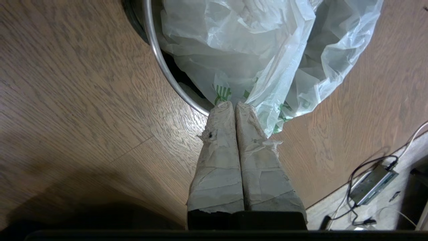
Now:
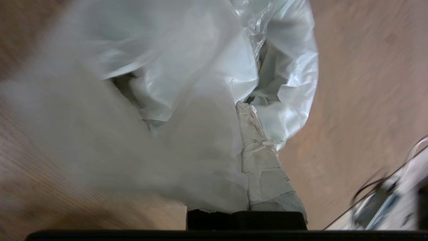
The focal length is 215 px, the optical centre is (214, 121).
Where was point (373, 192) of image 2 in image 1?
[371, 170]
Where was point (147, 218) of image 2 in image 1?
[154, 179]
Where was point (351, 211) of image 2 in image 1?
[348, 185]
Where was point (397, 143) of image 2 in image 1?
[404, 123]
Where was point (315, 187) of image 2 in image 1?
[319, 160]
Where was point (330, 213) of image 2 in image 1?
[328, 185]
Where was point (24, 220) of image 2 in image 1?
[31, 174]
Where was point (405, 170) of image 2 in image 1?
[404, 150]
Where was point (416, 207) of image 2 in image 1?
[405, 185]
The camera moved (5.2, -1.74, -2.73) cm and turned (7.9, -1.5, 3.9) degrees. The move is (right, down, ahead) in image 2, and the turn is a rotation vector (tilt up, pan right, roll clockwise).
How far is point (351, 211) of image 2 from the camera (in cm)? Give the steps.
In image 1: (348, 185)
Lens distortion: small
With the camera's turn undone = (348, 185) rotated by (-7.9, 1.5, -3.9) degrees = (368, 210)
Shift in x = 368 - 351 = 17 px
Pixels from centre = 368 - 214 = 154 px
Depth = (focal length * move right - pixels from centre * move ahead) / shift = (215 * 5.2 - 154 * (-2.73)) / 17 = (1118 - (-420.42)) / 17 = 1538.42 / 17 = 90.5 cm
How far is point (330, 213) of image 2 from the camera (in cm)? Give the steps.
In image 1: (328, 185)
Lens distortion: small
With the camera's turn undone = (328, 185) rotated by (-7.9, 1.5, -3.9) degrees = (347, 211)
Shift in x = 347 - 330 = 17 px
Pixels from centre = 347 - 214 = 133 px
Depth = (focal length * move right - pixels from centre * move ahead) / shift = (215 * 5.2 - 133 * (-2.73)) / 17 = (1118 - (-363.09)) / 17 = 1481.09 / 17 = 87.1 cm
